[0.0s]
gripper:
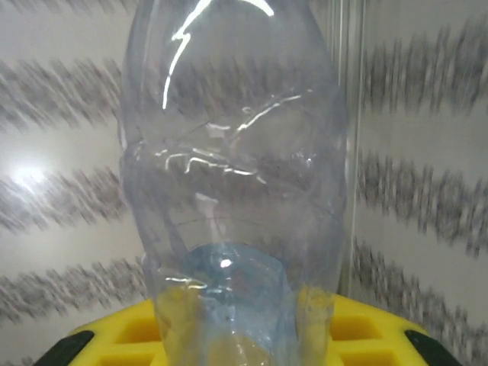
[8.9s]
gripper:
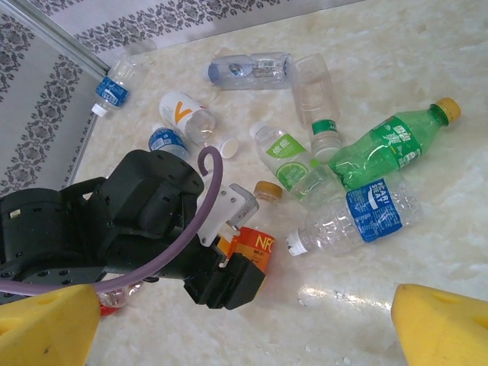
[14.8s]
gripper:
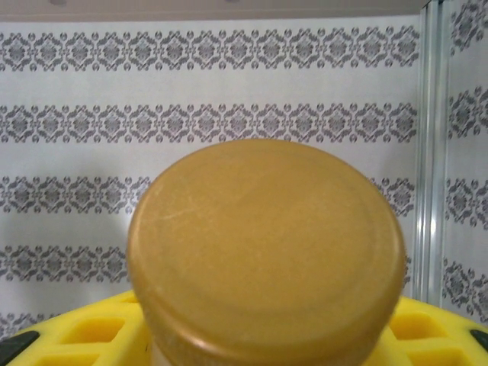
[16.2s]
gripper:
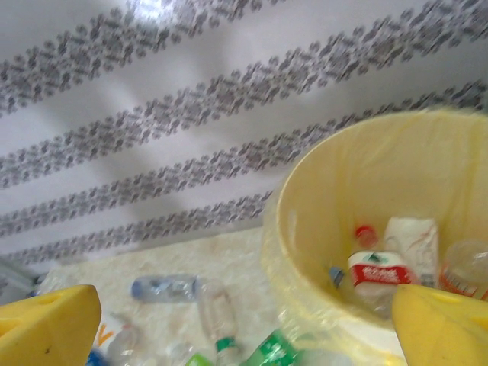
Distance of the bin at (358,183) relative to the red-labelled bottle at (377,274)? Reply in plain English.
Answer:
Around 0.13 m, point to point.
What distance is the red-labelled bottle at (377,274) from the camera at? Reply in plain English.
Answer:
0.38 m, roughly.
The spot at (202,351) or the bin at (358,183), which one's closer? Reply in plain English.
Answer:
The bin at (358,183) is closest.
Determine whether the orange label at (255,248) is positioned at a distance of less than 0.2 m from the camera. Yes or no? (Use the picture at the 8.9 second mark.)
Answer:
No
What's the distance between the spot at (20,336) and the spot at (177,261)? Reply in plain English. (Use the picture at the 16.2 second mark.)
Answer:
Looks like 0.70 m.
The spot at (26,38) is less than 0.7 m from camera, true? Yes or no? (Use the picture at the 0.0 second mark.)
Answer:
Yes
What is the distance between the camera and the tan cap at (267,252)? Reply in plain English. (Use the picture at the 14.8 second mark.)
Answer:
I'd estimate 0.05 m.
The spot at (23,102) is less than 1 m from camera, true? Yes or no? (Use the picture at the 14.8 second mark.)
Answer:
Yes
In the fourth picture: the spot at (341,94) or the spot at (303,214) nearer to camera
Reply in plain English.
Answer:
The spot at (303,214) is nearer the lens.
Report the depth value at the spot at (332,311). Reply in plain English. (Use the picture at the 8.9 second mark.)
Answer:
The depth is 0.38 m.
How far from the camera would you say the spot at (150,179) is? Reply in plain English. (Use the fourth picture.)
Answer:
Estimated at 0.62 m.
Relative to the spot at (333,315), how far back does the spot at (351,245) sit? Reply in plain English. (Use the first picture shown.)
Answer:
The spot at (351,245) sits 0.40 m further back.
